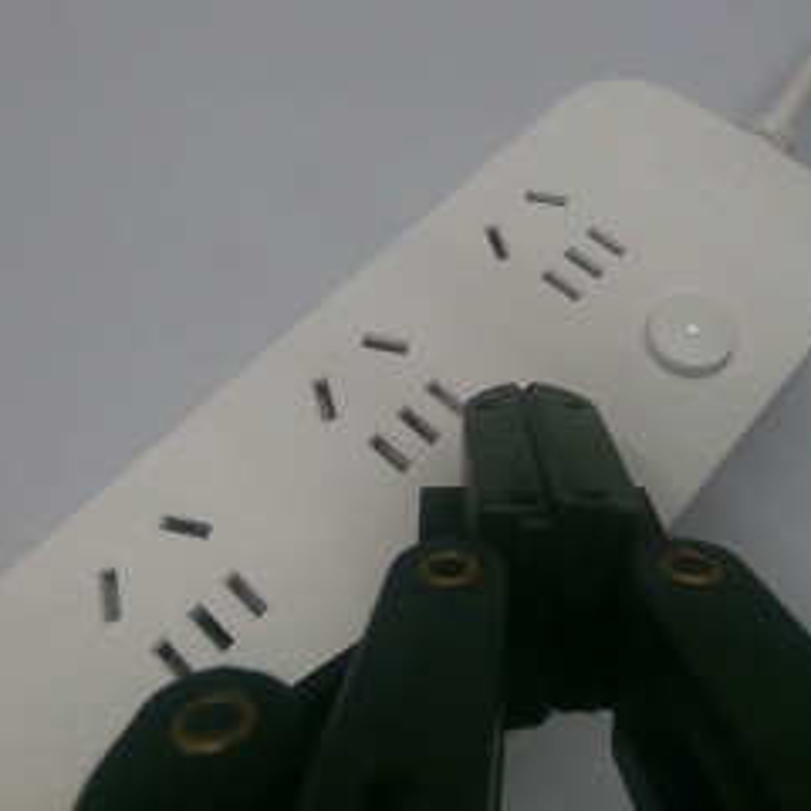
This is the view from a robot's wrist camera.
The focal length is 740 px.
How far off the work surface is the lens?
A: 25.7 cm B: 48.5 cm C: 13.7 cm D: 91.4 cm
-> C
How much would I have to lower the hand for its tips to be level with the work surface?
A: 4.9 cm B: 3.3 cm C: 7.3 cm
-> B
